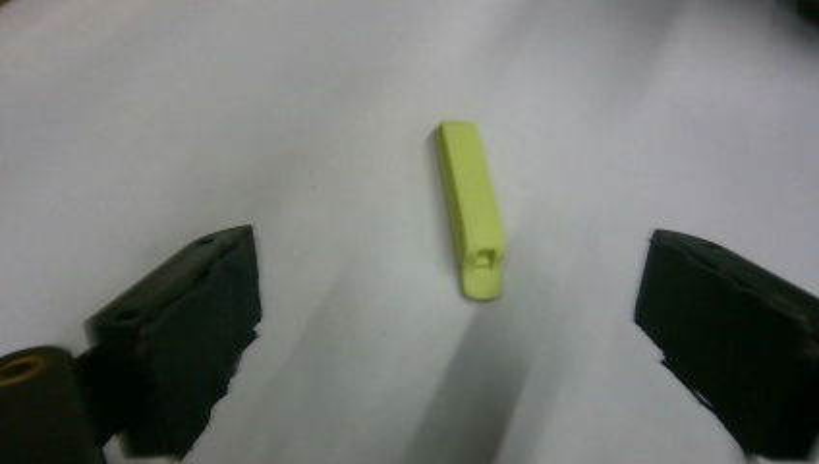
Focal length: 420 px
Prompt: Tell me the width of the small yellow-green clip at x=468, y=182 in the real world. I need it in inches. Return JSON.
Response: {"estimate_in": 0.6}

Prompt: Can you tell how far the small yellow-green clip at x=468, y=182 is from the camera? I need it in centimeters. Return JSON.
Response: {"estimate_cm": 13.8}

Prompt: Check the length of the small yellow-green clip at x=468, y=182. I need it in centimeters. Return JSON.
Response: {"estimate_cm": 6.3}

